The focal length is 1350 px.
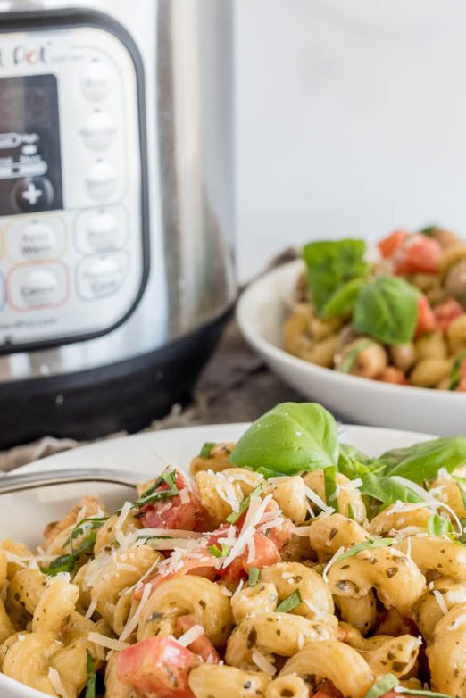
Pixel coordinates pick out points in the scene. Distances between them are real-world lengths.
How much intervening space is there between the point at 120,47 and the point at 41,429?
0.91ft

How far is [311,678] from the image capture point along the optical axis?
593 millimetres

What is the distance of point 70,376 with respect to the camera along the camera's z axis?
3.12 feet

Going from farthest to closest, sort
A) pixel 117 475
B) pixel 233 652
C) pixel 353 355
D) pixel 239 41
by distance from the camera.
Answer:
1. pixel 239 41
2. pixel 353 355
3. pixel 117 475
4. pixel 233 652

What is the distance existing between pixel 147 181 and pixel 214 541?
1.16 ft

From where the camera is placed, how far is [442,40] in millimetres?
1472

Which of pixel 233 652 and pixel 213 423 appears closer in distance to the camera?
pixel 233 652

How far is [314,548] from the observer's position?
69 cm

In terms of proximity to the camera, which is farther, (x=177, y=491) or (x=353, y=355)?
(x=353, y=355)

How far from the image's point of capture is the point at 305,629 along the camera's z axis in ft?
1.99

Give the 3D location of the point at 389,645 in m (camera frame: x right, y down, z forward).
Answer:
(0.07, 0.14, 0.62)

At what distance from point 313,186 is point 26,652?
38.0 inches

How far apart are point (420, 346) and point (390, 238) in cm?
16

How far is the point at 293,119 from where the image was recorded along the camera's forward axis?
150 centimetres

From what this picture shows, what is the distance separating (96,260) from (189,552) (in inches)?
12.5

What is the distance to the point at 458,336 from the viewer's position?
3.33ft

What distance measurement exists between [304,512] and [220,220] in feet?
1.30

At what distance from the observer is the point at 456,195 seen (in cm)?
155

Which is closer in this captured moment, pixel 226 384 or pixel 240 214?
pixel 226 384

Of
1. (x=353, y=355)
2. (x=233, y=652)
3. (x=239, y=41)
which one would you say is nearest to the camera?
(x=233, y=652)

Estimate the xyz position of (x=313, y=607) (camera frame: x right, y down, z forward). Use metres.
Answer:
(0.04, 0.12, 0.63)

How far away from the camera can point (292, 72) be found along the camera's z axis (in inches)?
58.2

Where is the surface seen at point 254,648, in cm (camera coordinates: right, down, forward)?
(1, 13, 61)
